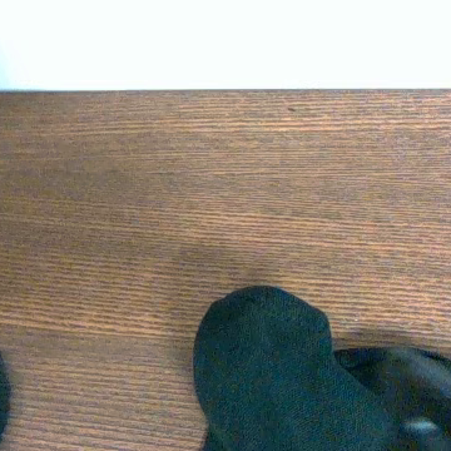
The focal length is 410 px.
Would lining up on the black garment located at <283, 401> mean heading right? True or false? true
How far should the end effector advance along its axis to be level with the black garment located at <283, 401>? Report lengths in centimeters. I'd say 4.3 centimeters.
